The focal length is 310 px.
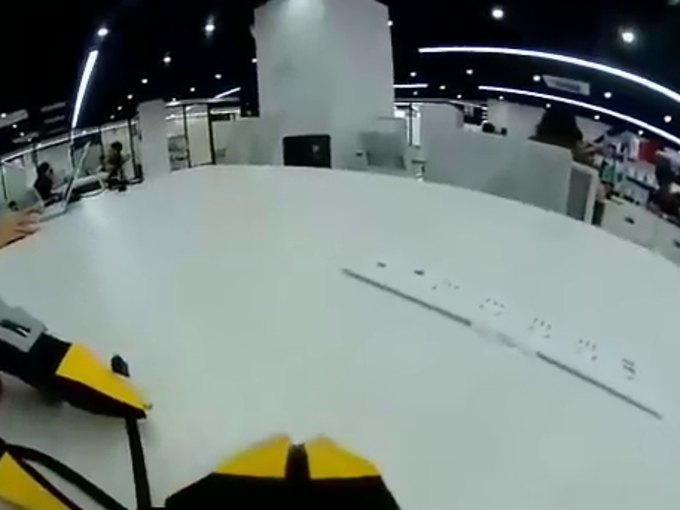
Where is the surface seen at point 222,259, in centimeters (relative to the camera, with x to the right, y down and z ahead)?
(-12.4, 0.3, 31.4)

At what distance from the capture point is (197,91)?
528.3 centimetres

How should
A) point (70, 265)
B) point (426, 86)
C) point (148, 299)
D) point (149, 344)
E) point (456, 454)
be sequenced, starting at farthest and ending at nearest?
point (426, 86) → point (70, 265) → point (148, 299) → point (149, 344) → point (456, 454)

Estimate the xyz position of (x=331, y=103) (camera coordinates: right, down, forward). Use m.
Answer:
(-0.038, -1.325, 2.499)

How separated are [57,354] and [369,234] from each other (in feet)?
1.15

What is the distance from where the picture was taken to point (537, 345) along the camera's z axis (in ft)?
0.60

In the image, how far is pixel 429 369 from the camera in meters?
0.17

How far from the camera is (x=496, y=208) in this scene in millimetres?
591

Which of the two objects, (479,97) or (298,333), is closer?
(298,333)

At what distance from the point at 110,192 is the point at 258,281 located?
1149 mm

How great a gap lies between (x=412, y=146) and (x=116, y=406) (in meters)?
2.49

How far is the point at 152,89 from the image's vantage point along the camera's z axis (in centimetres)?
466.7

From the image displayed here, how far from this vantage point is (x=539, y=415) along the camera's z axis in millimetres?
127

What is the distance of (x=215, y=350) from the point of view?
0.580 ft

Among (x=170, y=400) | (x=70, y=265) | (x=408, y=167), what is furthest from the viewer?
(x=408, y=167)

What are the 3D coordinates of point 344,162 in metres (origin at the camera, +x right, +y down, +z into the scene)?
(0.057, -0.848, 2.791)

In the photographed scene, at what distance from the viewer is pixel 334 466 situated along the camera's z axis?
0.249 ft

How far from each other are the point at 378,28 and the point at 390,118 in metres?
1.28

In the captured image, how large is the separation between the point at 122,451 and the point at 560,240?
23.01 inches

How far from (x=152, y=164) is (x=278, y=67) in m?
3.59

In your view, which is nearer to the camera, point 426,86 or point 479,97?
point 479,97

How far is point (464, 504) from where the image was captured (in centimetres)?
8.8

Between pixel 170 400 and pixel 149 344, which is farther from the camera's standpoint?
pixel 149 344
